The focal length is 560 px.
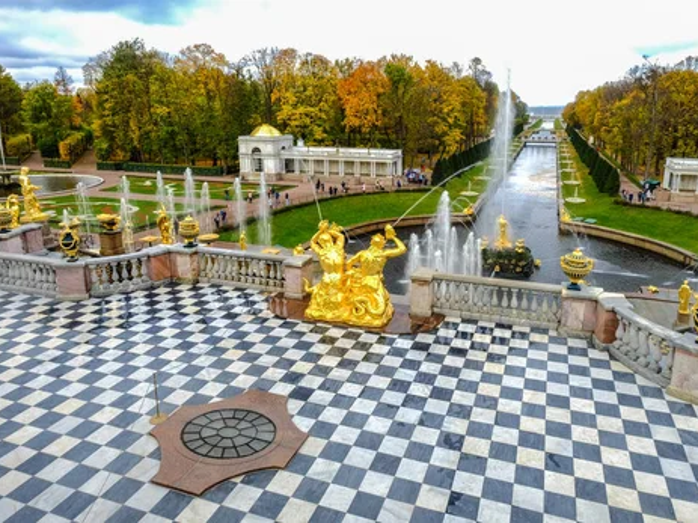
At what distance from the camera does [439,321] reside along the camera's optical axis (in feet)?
46.4

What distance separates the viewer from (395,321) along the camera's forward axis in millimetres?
14272

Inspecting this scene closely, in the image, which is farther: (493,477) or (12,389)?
(12,389)

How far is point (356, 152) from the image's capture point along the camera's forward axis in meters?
64.2

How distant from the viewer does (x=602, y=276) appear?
30436 millimetres

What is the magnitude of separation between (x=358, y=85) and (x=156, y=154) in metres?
29.8

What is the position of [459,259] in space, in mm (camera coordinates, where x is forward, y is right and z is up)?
(34401, 6853, 96)

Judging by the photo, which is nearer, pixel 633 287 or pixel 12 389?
pixel 12 389

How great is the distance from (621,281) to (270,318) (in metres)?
22.6

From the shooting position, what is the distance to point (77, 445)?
9.38 metres

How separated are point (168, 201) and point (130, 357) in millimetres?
40437

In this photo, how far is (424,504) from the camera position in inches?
310

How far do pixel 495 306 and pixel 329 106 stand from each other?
61.3m

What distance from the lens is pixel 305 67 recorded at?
7196 cm

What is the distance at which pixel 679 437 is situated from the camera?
913 centimetres

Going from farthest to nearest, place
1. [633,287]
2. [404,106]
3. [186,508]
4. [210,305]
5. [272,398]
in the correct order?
[404,106] → [633,287] → [210,305] → [272,398] → [186,508]

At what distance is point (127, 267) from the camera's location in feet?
56.4

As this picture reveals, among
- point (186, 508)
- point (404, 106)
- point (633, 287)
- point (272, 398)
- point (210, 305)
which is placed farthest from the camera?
point (404, 106)

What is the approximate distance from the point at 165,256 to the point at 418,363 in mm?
9270

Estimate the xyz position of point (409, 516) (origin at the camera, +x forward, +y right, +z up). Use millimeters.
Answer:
(7669, 835, -3508)

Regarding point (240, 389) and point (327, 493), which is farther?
point (240, 389)

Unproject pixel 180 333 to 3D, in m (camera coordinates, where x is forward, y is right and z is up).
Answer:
(13.71, -4.02, -1.73)

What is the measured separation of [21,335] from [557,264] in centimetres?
2773
